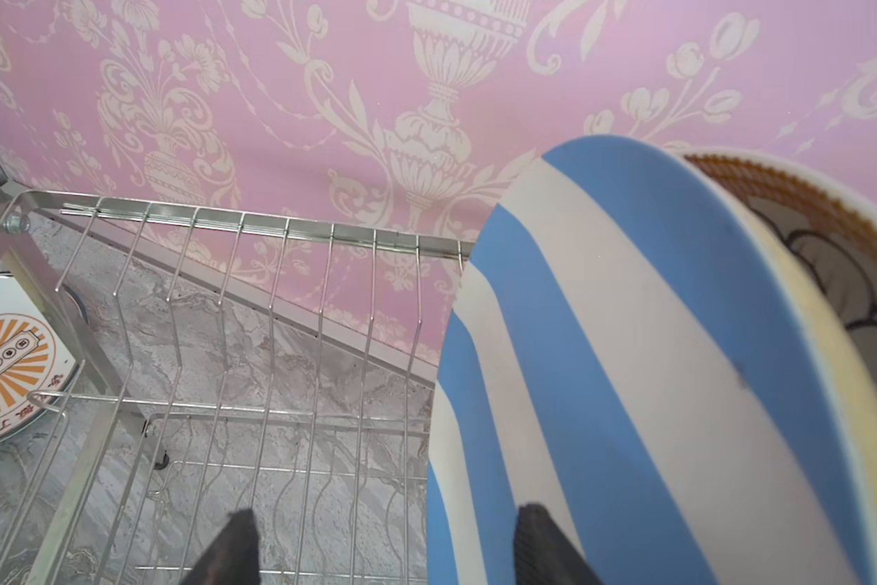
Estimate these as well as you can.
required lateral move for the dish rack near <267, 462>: left
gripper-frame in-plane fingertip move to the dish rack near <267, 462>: left 123 millimeters, then down 303 millimeters
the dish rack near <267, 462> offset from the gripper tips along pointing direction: 292 millimeters
